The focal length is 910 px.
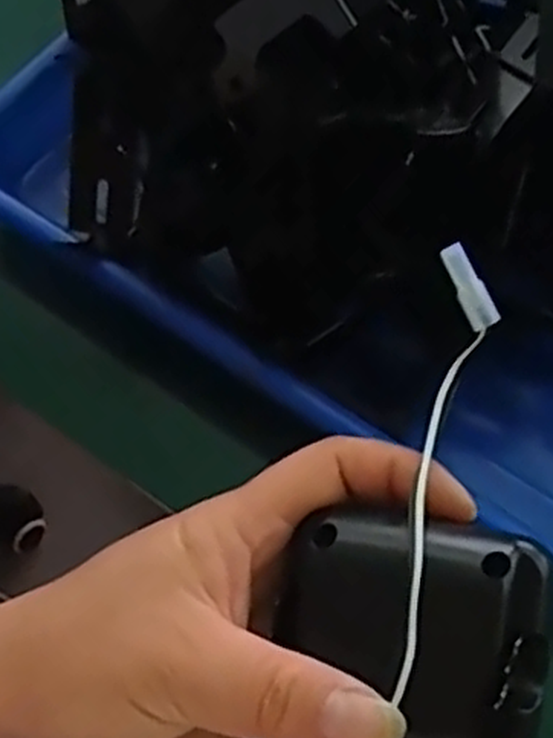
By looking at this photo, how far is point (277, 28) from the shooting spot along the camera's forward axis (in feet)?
0.96

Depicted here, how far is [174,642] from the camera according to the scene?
8.53 inches

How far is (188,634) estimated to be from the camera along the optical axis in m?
0.22

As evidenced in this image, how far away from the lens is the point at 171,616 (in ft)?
0.72

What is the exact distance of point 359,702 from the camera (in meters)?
0.21

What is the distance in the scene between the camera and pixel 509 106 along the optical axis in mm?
293

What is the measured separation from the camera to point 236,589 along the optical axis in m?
0.23

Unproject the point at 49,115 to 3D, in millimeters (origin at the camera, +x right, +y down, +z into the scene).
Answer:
(-94, -105, 408)

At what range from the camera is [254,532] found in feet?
0.78

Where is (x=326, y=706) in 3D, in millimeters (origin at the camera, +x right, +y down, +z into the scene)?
(12, 79, 206)

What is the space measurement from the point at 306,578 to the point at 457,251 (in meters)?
0.10

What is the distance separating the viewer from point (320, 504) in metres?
0.24

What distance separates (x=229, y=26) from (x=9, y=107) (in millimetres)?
138

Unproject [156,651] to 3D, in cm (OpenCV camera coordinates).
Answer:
(-2.8, 6.8, 21.6)
